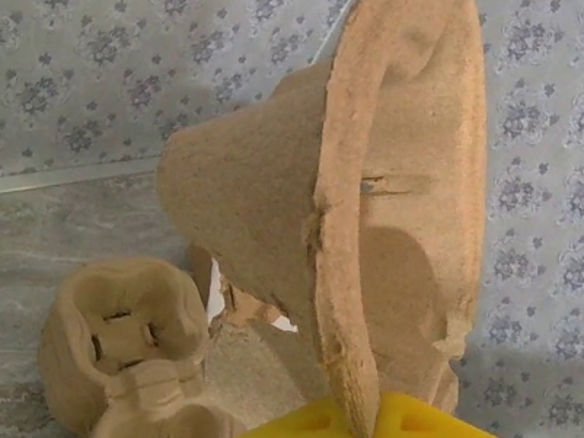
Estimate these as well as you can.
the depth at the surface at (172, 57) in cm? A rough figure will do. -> 65 centimetres
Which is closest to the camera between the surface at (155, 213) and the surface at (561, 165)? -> the surface at (561, 165)
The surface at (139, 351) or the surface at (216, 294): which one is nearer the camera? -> the surface at (139, 351)
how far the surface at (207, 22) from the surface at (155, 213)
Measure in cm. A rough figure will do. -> 23 centimetres
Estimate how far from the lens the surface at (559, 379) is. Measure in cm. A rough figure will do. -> 64 centimetres
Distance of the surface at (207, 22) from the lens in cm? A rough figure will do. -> 63 centimetres
